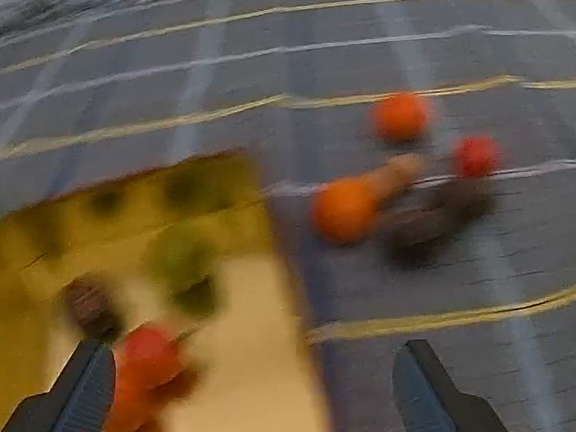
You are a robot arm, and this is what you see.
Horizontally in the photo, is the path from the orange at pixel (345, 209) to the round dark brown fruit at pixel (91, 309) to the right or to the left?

Left

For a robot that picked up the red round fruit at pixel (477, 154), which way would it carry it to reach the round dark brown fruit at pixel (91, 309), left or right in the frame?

Left

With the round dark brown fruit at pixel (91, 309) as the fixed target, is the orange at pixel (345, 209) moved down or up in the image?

Down

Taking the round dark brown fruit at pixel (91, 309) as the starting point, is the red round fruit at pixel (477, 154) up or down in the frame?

Up

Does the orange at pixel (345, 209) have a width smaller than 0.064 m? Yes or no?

Yes

